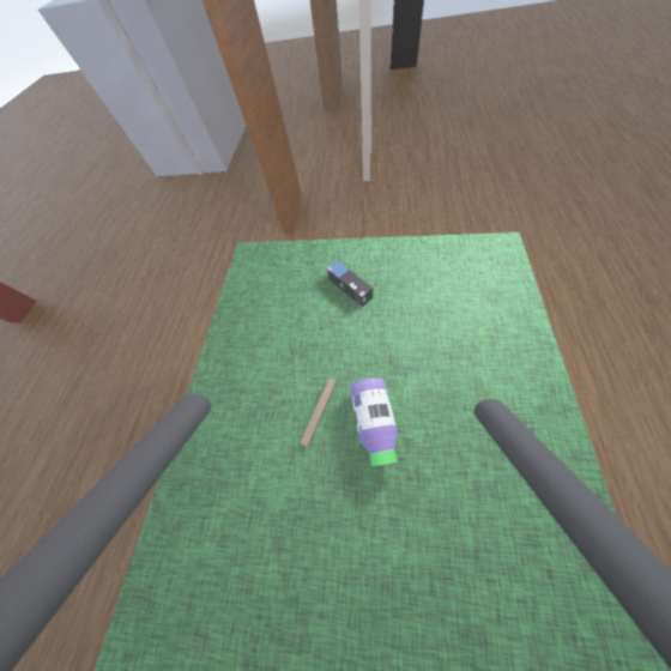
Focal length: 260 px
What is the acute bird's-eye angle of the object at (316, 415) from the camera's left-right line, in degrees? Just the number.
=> 67
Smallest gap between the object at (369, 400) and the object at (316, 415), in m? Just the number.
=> 0.028
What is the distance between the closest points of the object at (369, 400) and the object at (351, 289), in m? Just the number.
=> 0.139
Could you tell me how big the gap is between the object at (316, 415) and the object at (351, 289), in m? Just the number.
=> 0.135
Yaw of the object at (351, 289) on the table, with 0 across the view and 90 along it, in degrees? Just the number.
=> 48
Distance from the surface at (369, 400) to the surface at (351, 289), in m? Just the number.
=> 0.188
